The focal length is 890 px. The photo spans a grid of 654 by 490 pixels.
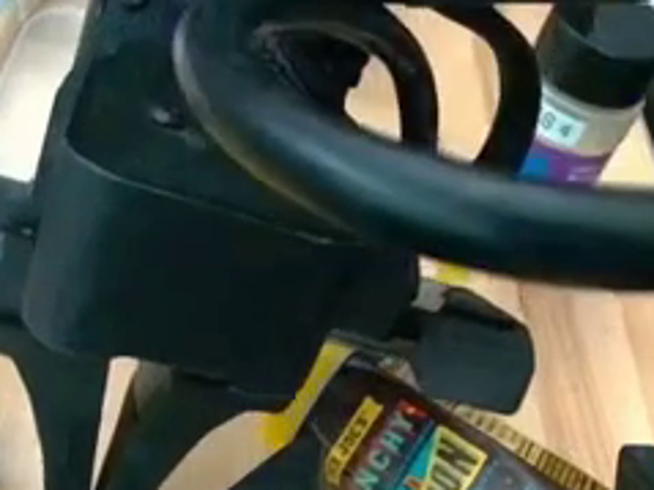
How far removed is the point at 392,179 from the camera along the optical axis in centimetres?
5.7

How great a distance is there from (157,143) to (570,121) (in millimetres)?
220

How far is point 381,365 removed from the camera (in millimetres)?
270

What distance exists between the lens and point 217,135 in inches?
2.74

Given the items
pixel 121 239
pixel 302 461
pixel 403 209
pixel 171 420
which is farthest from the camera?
pixel 171 420

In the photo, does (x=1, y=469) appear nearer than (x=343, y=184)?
No

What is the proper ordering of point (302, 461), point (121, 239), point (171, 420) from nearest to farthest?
1. point (302, 461)
2. point (121, 239)
3. point (171, 420)

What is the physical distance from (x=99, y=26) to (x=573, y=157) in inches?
8.25

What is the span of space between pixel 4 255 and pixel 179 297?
0.066 meters

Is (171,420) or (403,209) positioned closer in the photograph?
(403,209)

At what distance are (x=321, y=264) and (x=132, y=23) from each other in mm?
67

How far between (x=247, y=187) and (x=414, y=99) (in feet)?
0.107

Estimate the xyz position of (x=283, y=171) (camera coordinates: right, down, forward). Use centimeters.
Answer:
(-0.3, -0.5, 6.3)

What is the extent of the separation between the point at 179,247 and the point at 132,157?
0.014 metres

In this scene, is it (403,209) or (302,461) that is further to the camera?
(302,461)

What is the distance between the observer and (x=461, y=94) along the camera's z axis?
1.502 ft

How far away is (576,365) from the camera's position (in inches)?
13.84

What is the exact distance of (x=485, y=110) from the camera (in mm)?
455

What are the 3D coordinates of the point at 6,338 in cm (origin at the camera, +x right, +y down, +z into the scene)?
(-6.5, 1.9, 18.2)

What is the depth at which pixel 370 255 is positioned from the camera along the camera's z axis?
137 mm

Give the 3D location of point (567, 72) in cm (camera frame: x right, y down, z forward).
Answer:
(8.4, -5.9, 31.2)

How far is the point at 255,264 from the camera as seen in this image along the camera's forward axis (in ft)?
0.434

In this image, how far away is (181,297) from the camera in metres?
0.134
